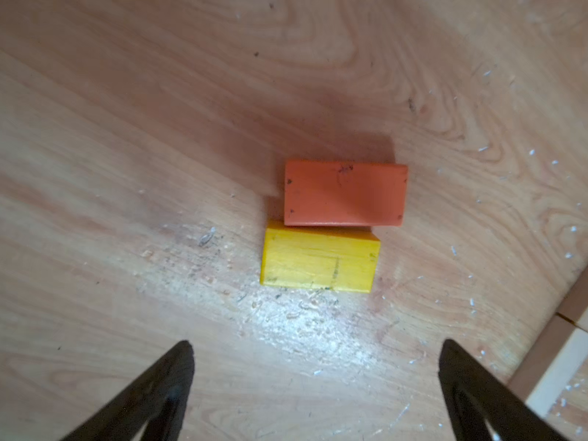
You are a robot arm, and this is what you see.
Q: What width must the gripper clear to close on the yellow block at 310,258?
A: 2.9 cm
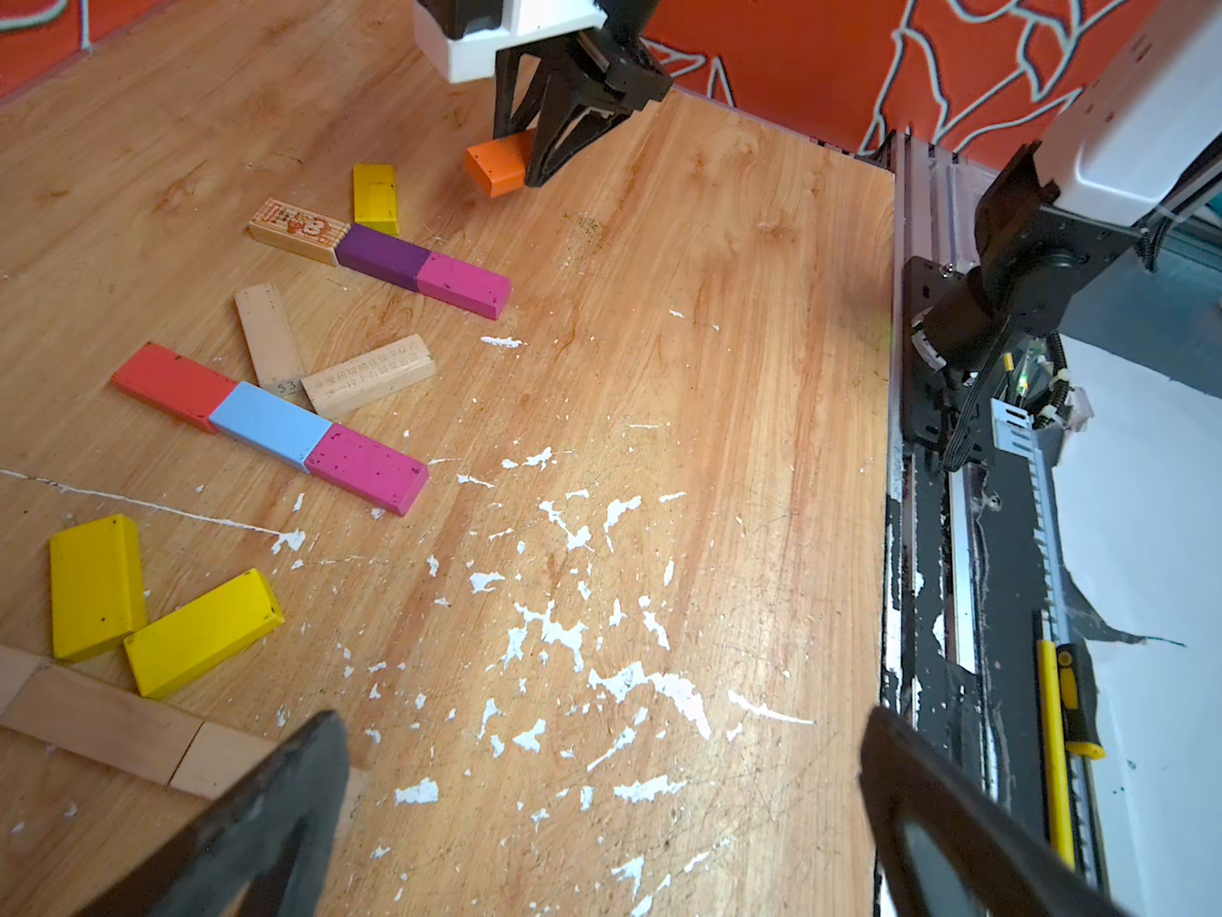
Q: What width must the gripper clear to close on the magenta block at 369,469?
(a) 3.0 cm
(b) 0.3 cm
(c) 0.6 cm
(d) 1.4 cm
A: (a)
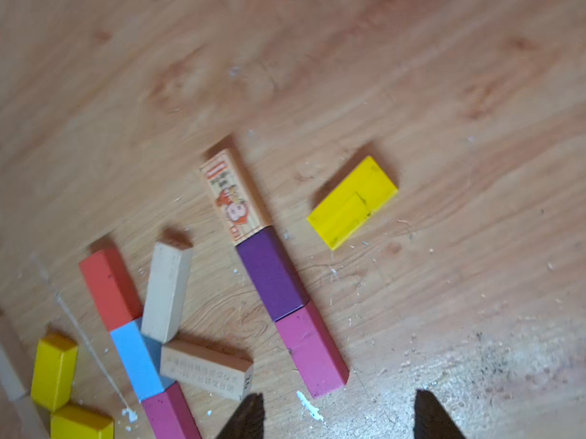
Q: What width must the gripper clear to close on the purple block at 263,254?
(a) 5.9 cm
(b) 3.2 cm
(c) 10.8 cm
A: (b)
